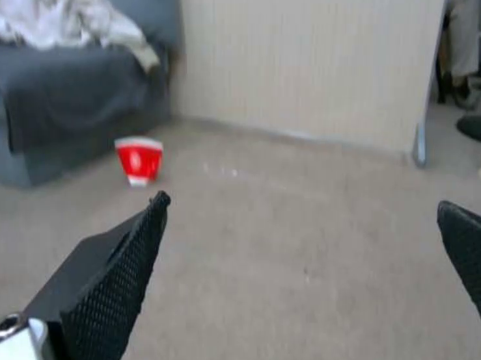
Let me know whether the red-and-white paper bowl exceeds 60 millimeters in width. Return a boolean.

true

